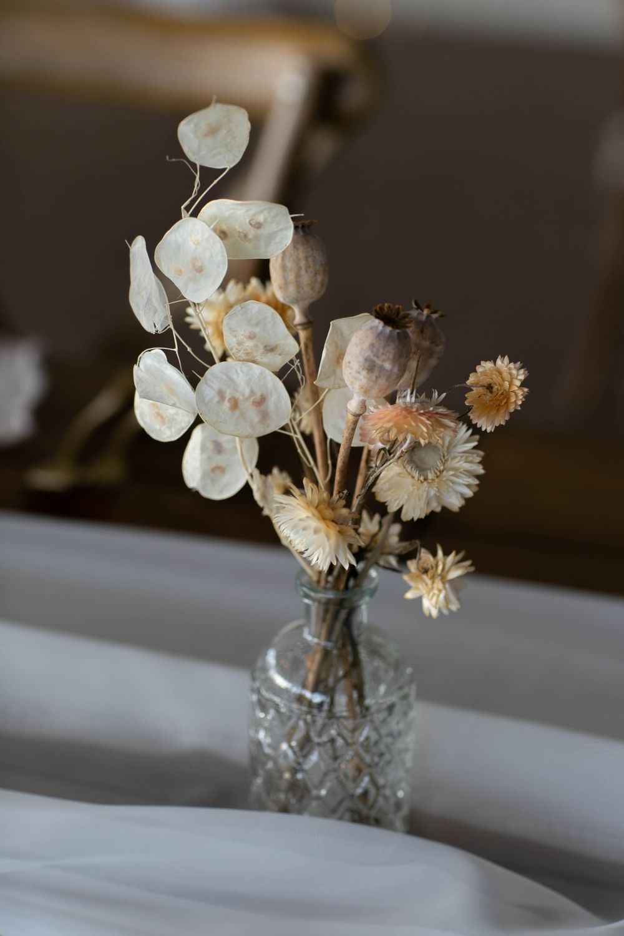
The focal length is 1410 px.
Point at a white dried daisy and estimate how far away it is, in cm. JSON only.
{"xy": [432, 477], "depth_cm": 56.4}
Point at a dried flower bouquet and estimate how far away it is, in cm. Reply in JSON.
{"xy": [317, 402], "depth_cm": 59.2}
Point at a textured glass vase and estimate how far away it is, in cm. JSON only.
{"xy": [332, 715], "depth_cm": 66.4}
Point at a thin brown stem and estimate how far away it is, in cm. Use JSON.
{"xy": [313, 400], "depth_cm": 61.6}
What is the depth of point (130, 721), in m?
0.764
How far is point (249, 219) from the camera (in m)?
0.568
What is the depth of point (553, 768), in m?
0.710
